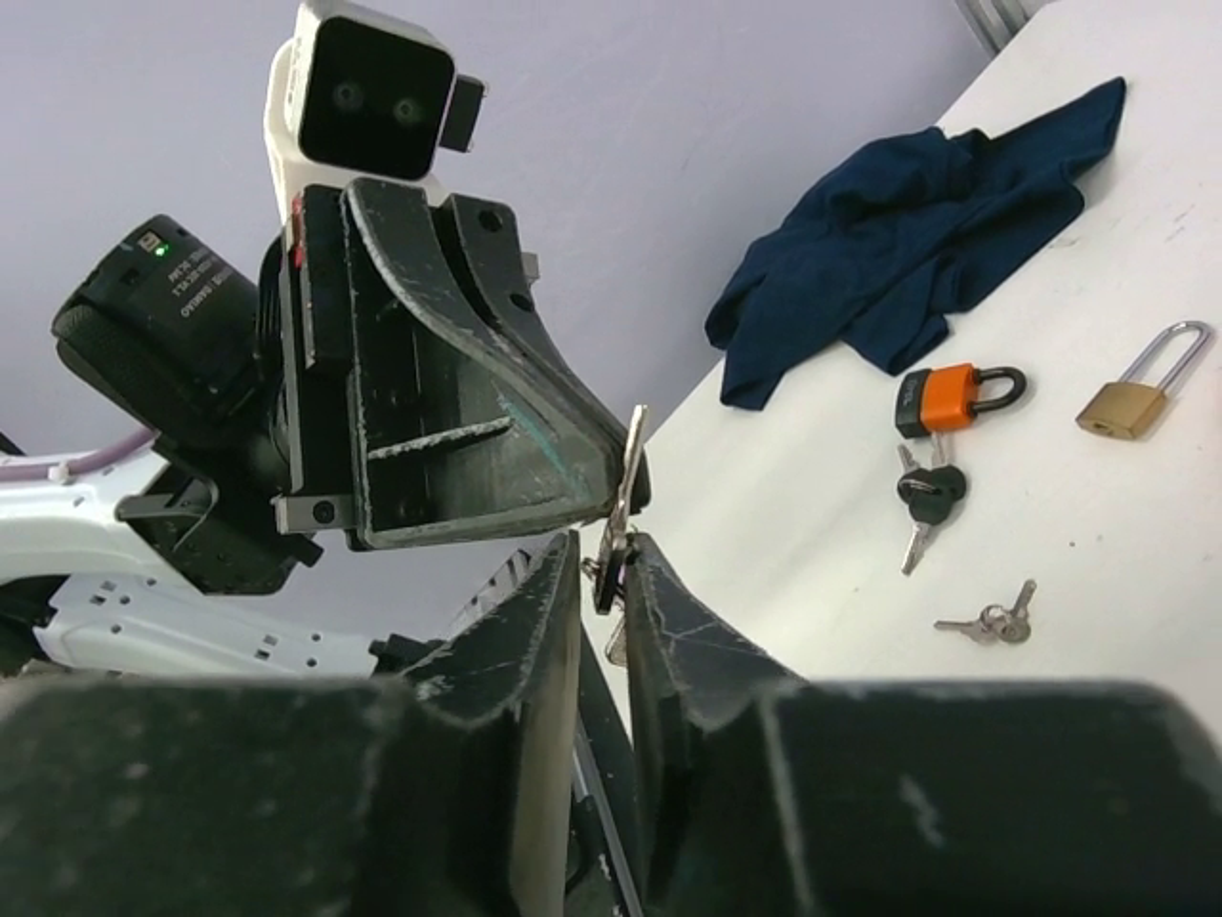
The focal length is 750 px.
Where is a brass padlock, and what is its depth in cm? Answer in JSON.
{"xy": [1127, 405], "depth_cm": 35.7}
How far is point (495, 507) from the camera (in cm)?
17.1
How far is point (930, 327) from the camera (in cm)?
51.4
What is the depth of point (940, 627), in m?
0.371
